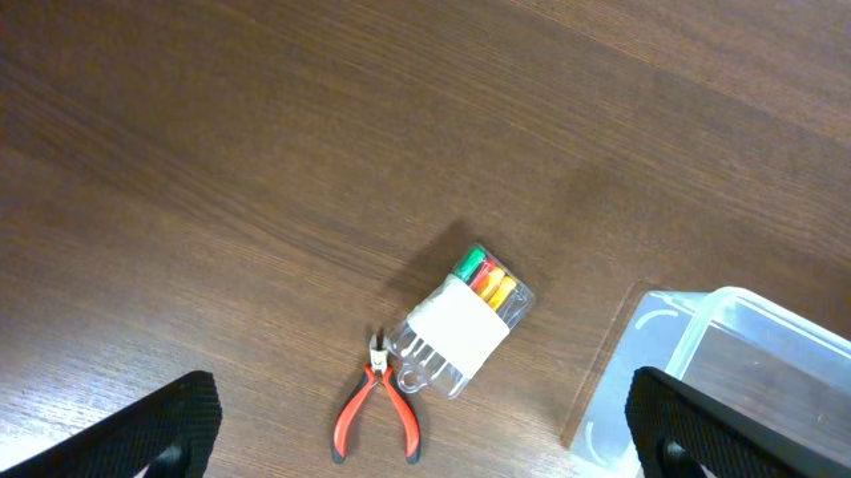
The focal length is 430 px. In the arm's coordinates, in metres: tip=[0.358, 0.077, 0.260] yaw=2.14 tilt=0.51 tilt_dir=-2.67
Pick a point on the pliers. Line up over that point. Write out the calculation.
Pliers: at (376, 367)
Spot straight below the gripper: (408, 296)
Gap right in the image ~ -0.026 m
Gap up in the image ~ -0.057 m
Image right, in the arm's axes = (cos(yaw), sin(yaw)) = (cos(2.14), sin(2.14)) = (-0.539, 0.842)
Image up, in the arm's axes = (-sin(yaw), cos(yaw)) = (-0.842, -0.539)
Move = gap right * image right + gap up * image up = -0.026 * (-0.539, 0.842) + (-0.057) * (-0.842, -0.539) = (0.062, 0.009) m
Goal = tip + move = (0.358, 0.077) + (0.062, 0.009) = (0.420, 0.086) m
Length of the move = sqrt(0.062**2 + 0.009**2) = 0.063 m
Lined up before moving (within 0.02 m)? 0.063 >= 0.02, so no
